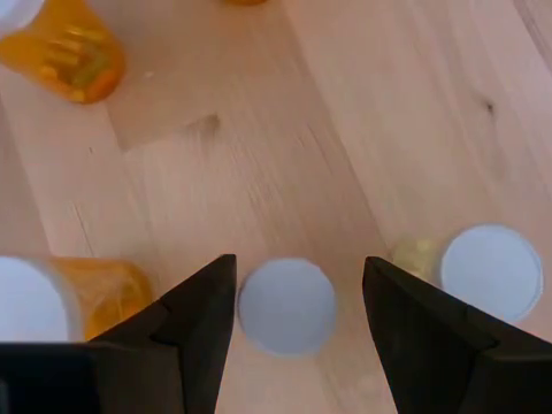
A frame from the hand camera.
<question>Between saying the small bottle seen at [43, 36] is on the photo's right and saying it is on the photo's left, which is the mistake, the first or the second?</question>
<answer>the first</answer>
<question>To blur out the small bottle seen at [43, 36] for privacy, which half of the image should I blur, left or right?</question>
<answer>left</answer>
